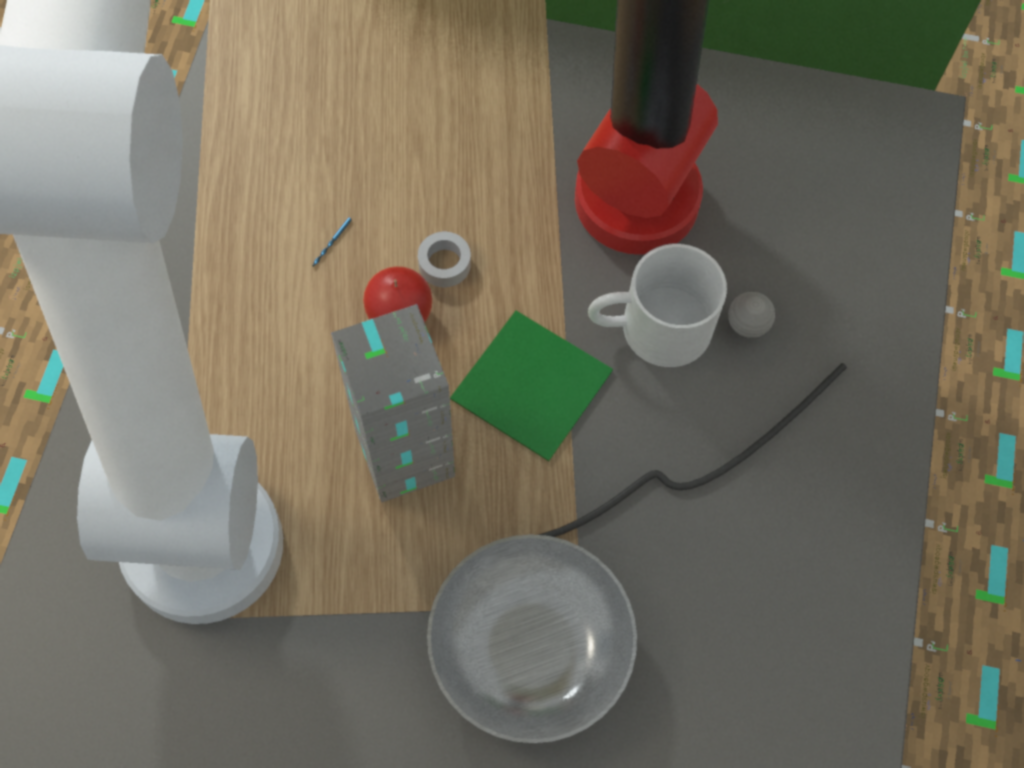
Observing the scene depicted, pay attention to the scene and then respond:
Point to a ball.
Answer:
[751,314]

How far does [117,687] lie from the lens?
3.656 ft

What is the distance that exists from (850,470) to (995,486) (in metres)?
1.02

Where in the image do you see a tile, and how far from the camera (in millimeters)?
(531, 385), 1224 millimeters

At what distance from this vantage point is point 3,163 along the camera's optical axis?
2.290ft

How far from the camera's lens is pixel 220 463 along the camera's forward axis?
100.0cm

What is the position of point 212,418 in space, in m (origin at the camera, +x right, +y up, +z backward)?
(-0.272, -0.031, -1.211)

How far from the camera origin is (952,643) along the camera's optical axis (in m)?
2.01

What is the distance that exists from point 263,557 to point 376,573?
9.9cm

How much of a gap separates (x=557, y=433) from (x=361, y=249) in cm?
26.6

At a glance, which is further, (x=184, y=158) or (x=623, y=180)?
(x=184, y=158)

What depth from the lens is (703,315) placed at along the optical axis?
4.125ft

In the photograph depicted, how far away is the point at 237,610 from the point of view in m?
1.13

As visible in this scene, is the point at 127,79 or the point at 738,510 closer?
the point at 127,79

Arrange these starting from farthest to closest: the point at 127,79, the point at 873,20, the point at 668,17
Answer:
the point at 873,20 → the point at 668,17 → the point at 127,79

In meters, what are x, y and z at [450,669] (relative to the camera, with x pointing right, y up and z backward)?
(-0.051, -0.236, -1.102)

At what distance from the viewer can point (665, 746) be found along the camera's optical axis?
1.10 m

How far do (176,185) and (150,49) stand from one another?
1.76m

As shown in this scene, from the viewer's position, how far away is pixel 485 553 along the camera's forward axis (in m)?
1.13
